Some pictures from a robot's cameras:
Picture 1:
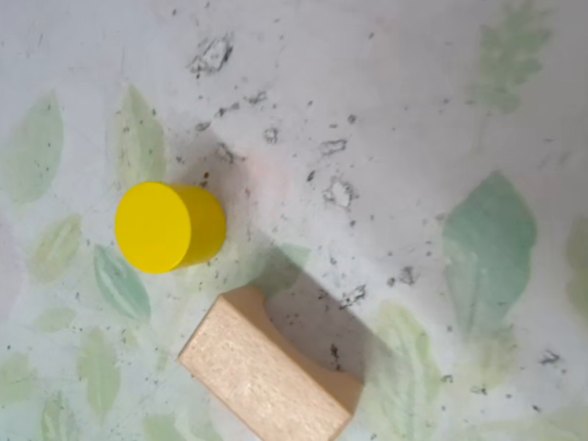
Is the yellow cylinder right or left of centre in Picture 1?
left
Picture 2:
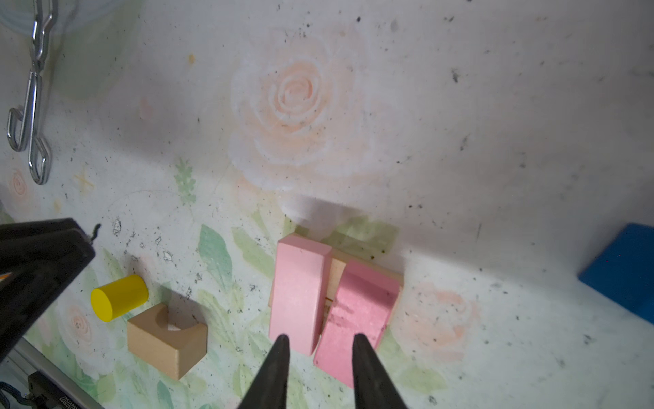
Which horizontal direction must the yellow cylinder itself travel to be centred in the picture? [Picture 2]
right
